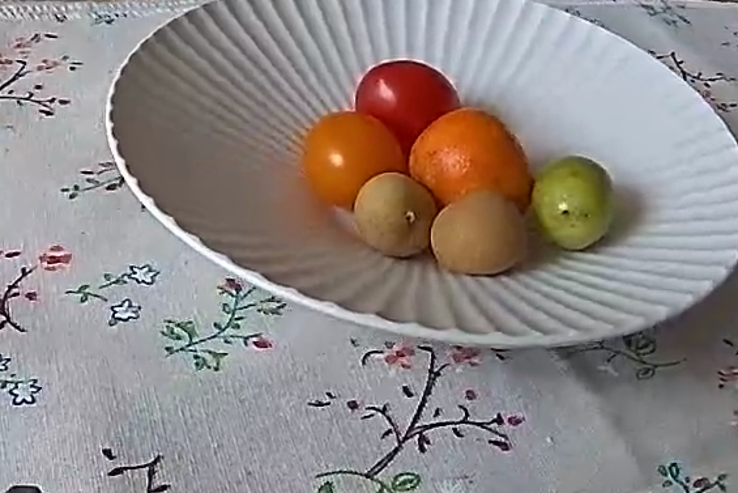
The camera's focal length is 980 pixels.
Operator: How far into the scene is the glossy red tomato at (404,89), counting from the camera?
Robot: Around 315 mm.
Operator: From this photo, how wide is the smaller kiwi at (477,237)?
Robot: Around 28 mm.
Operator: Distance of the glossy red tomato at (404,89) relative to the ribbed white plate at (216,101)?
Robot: Around 63 mm.
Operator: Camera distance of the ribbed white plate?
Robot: Around 324 mm.
